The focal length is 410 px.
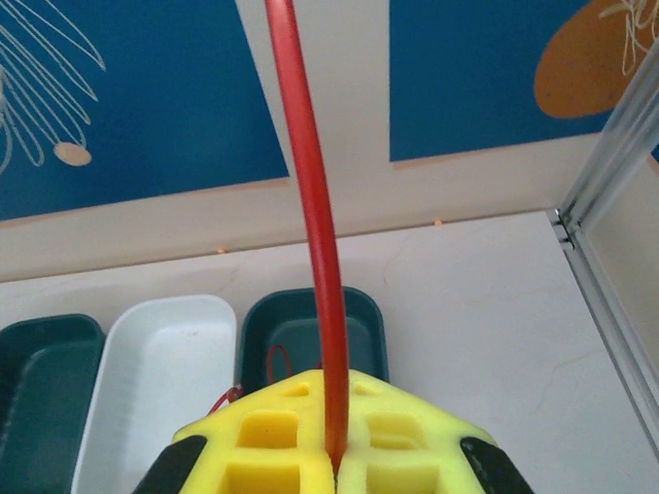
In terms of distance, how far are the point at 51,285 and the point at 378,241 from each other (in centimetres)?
50.6

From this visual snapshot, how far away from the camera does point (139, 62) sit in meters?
0.358

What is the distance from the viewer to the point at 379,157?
485 mm

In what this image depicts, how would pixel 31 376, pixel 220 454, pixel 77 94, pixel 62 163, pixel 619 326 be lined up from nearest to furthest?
1. pixel 220 454
2. pixel 77 94
3. pixel 62 163
4. pixel 619 326
5. pixel 31 376

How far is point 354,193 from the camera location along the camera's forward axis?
53.8 cm

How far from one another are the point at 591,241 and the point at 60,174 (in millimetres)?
686

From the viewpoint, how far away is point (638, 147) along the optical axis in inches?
17.83

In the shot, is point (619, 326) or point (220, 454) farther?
point (619, 326)

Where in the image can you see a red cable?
[311, 206]

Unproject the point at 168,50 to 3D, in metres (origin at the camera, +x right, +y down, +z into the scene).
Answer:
(-0.140, -0.172, 0.352)

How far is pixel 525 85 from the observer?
0.412 meters

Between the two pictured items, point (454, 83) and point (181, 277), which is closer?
point (454, 83)

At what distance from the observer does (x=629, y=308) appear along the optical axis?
50.6cm

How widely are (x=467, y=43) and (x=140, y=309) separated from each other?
0.473 metres

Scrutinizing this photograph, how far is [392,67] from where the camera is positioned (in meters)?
0.382

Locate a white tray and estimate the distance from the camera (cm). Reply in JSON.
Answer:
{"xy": [155, 355], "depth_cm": 53.3}

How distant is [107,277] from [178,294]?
0.129 meters

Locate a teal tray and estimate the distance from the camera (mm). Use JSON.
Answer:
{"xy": [362, 331], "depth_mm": 513}

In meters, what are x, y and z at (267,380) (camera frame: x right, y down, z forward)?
(-0.074, 0.164, 0.496)

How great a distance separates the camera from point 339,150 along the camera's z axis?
470 mm
